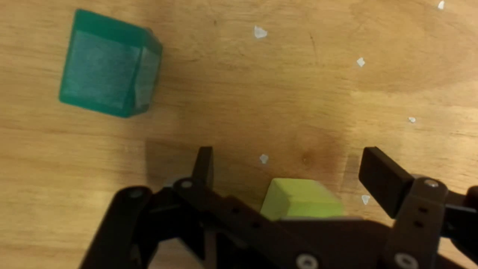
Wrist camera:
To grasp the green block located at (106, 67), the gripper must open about 4.3 cm.
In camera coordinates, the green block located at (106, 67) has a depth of 11.4 cm.
